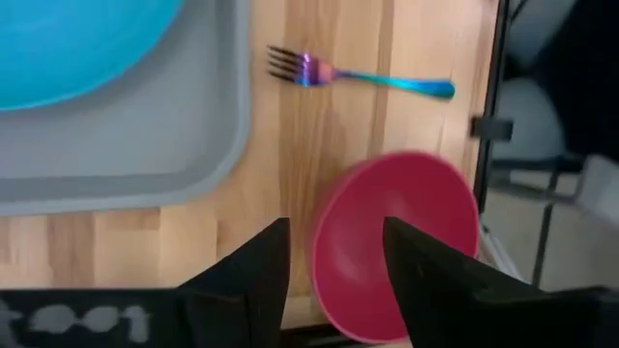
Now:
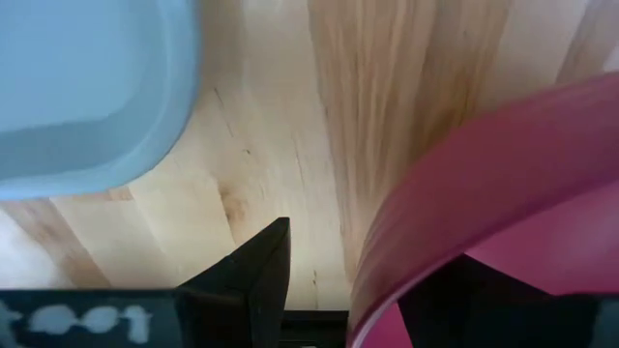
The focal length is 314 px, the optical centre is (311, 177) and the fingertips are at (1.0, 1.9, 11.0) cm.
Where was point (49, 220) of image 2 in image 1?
[81, 245]
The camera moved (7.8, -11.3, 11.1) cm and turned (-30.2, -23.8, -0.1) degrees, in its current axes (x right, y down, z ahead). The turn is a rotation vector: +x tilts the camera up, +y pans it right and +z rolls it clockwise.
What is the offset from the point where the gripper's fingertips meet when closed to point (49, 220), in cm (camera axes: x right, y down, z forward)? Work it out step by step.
In image 1: (81, 245)
Lens distortion: small
With the camera's turn undone = (81, 245) rotated by (30.2, 23.8, 0.1) degrees = (240, 75)
Disparity in x = 240 - 49 = 191 px
Pixels from centre = 240 - 311 = -71 px
Depth = (focal length · move right - pixels from centre · move ahead) / disparity = (314 · 7.8 - (-71) · 11.1) / 191 = (2449.2 - (-788.1)) / 191 = 3237.3 / 191 = 16.9 cm
Right of the camera ≈ -14.3 cm
Down from the camera ≈ 2.4 cm
From the fingertips = (right, down, depth) - fingertips = (-14.3, 2.4, 16.9) - (1.0, 1.9, 11.0) = (-15.3, 0.5, 5.9) cm
Is that point where the fingertips would close? no
